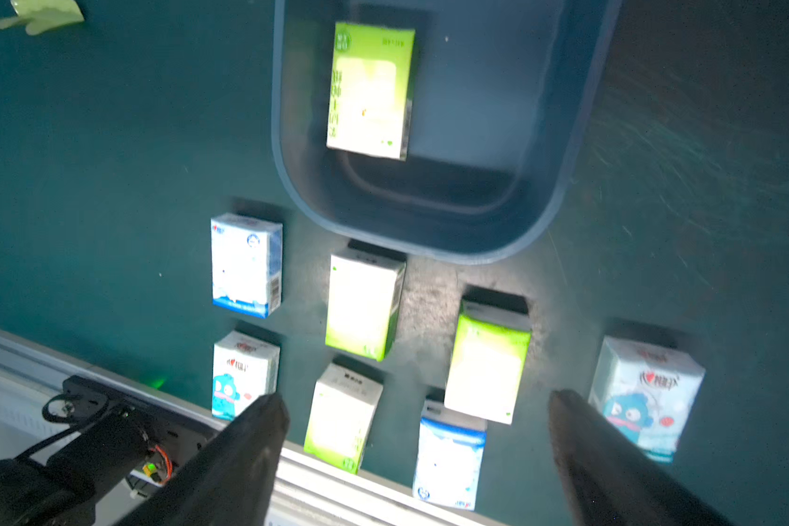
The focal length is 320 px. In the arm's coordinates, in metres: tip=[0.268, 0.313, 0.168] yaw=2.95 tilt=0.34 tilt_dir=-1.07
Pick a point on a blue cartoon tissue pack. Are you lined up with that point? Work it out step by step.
Blue cartoon tissue pack: at (647, 382)
Spot straight below the gripper: (455, 265)
Gap right in the image ~ 0.131 m
Gap up in the image ~ -0.060 m
Image right, in the arm's axes = (cos(yaw), sin(yaw)) = (cos(2.95), sin(2.95)) = (-0.982, 0.190)
Image up, in the arm's axes = (-sin(yaw), cos(yaw)) = (-0.190, -0.982)
Move = gap right * image right + gap up * image up = 0.131 * (-0.982, 0.190) + (-0.060) * (-0.190, -0.982) = (-0.117, 0.084) m
Goal = tip + move = (0.268, 0.313) + (-0.117, 0.084) = (0.151, 0.397) m
Distance to move = sqrt((-0.117)**2 + 0.084**2) = 0.144 m
Lined up (within 0.02 m)? 0.144 >= 0.02, so no
